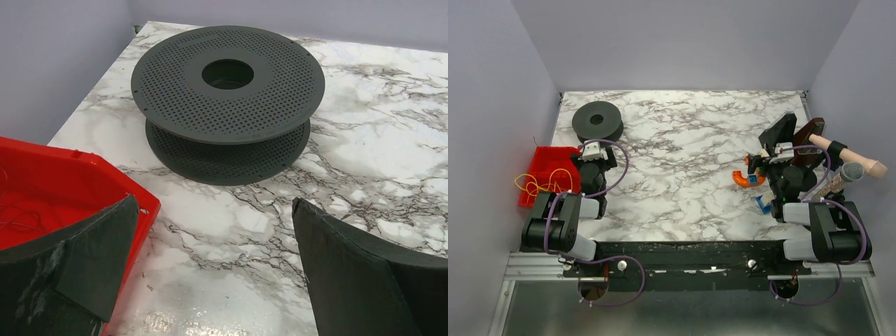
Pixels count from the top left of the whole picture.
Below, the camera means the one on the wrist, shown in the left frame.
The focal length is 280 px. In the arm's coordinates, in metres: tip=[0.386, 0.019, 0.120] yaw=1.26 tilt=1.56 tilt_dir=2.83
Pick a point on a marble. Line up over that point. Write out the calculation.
Marble: at (213, 273)
Where the gripper would land: (217, 272)
Offset right in the picture ≈ -0.003 m
Offset up in the picture ≈ -0.002 m
Picture right, in the arm's axes = (cos(yaw), sin(yaw)) = (cos(1.26), sin(1.26)) = (0.306, 0.952)
Picture up, in the arm's axes = (-sin(yaw), cos(yaw)) = (-0.952, 0.306)
Move = offset right * picture right + offset up * picture up = -0.003 * (0.306, 0.952) + (-0.002) * (-0.952, 0.306) = (0.001, -0.003) m
Target = tip + move = (0.386, 0.019) + (0.001, -0.003) = (0.387, 0.016) m
Length of the move = sqrt(0.001^2 + (-0.003)^2) = 0.003 m
Lined up before moving (within 0.02 m)? 0.003 < 0.02, so yes
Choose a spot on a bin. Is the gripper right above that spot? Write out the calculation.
Bin: at (49, 189)
Where the gripper would land: (217, 272)
Offset right in the picture ≈ -0.156 m
Offset up in the picture ≈ 0.065 m
Picture right, in the arm's axes = (cos(yaw), sin(yaw)) = (cos(1.26), sin(1.26)) = (0.306, 0.952)
Picture up, in the arm's axes = (-sin(yaw), cos(yaw)) = (-0.952, 0.306)
Move = offset right * picture right + offset up * picture up = -0.156 * (0.306, 0.952) + 0.065 * (-0.952, 0.306) = (-0.110, -0.129) m
Target = tip + move = (0.386, 0.019) + (-0.110, -0.129) = (0.276, -0.110) m
Length of the move = sqrt((-0.110)^2 + (-0.129)^2) = 0.170 m
Lined up (within 0.02 m)? 0.170 >= 0.02, so no
